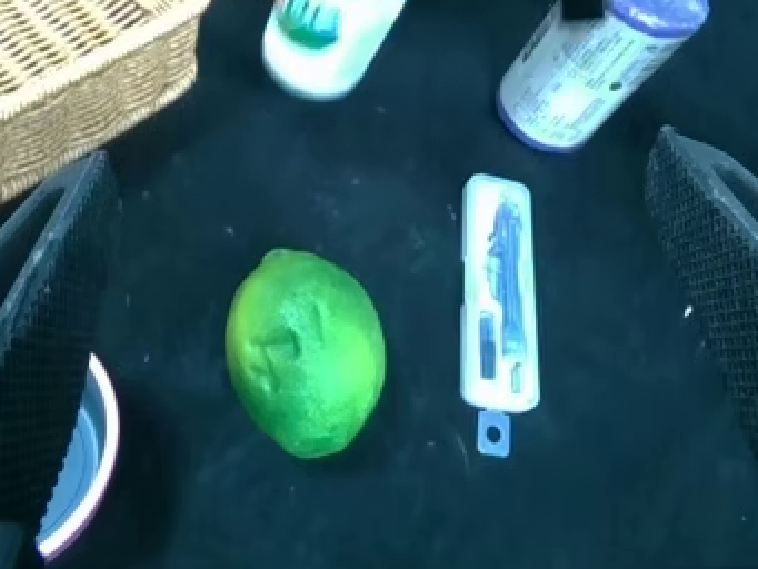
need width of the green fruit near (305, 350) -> about 6.4 cm
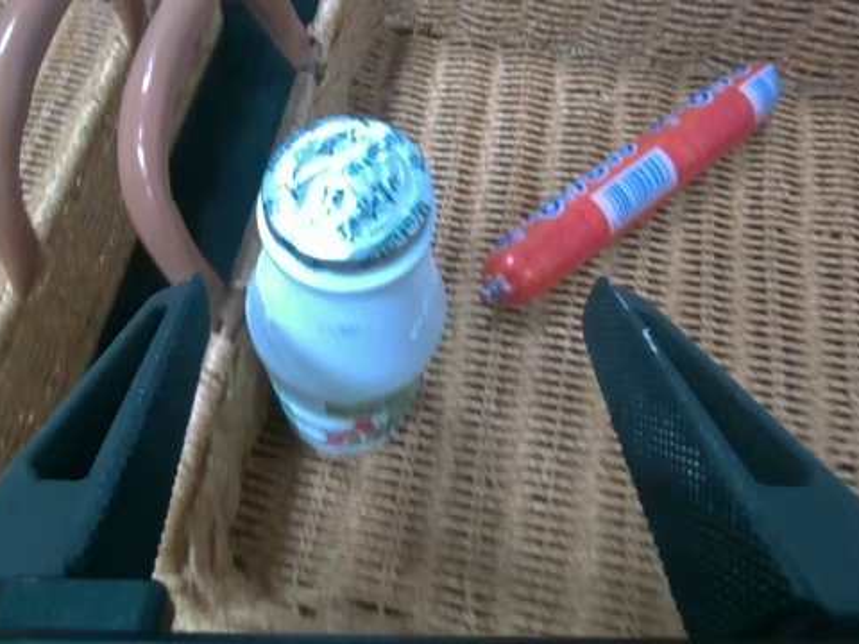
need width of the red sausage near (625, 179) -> about 2.9 cm
